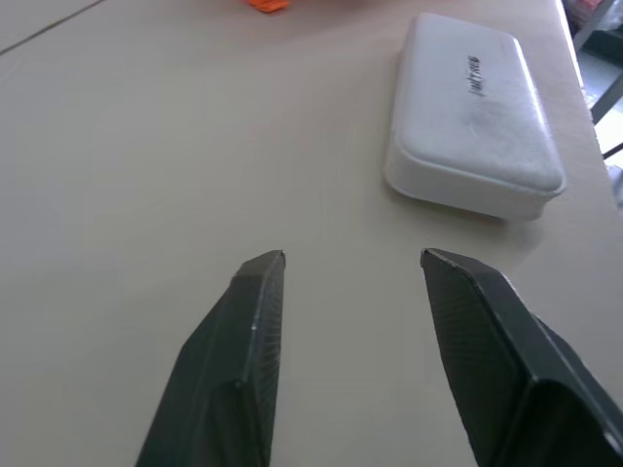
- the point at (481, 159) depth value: 0.18 meters
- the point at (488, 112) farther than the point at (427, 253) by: 0.11 meters
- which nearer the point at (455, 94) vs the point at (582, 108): The point at (455, 94)
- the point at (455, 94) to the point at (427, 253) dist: 0.15 meters
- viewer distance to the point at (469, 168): 0.18 meters
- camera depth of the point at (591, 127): 0.29 meters
